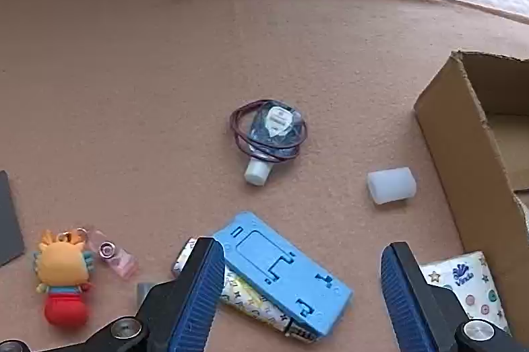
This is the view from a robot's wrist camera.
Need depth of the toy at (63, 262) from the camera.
approx. 16.9 cm
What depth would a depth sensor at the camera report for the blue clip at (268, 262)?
approx. 21.0 cm
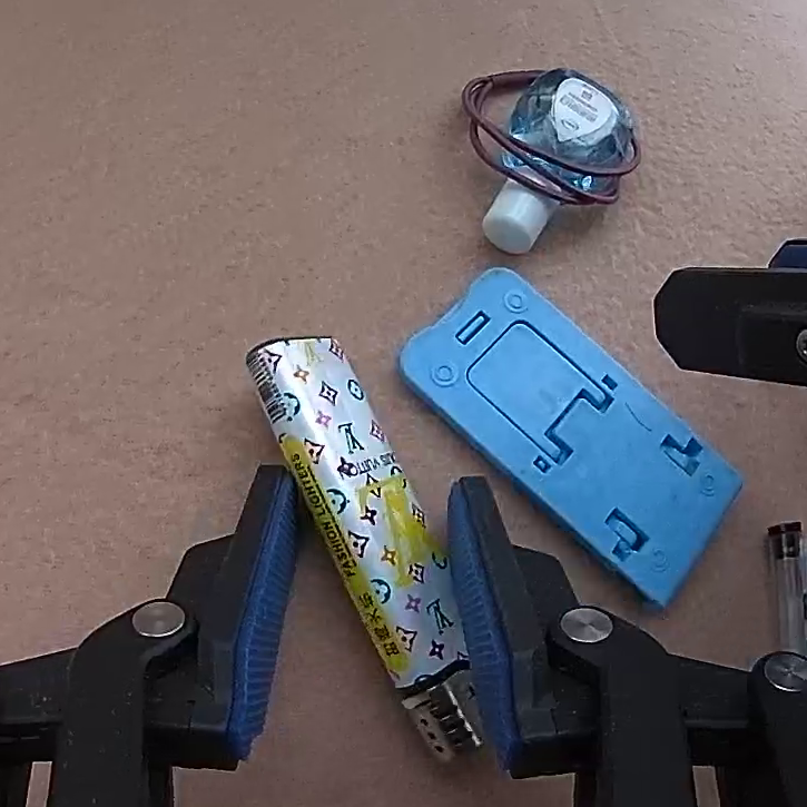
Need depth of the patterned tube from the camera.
approx. 11.3 cm
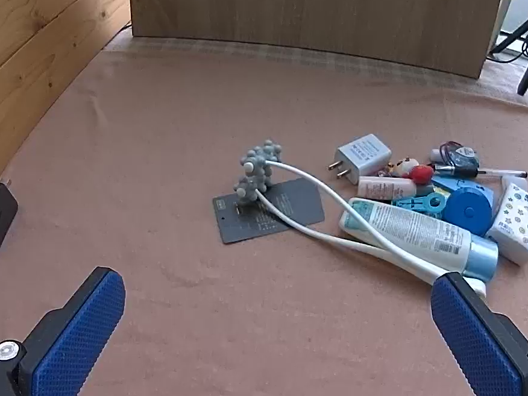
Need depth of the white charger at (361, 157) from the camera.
approx. 35.0 cm
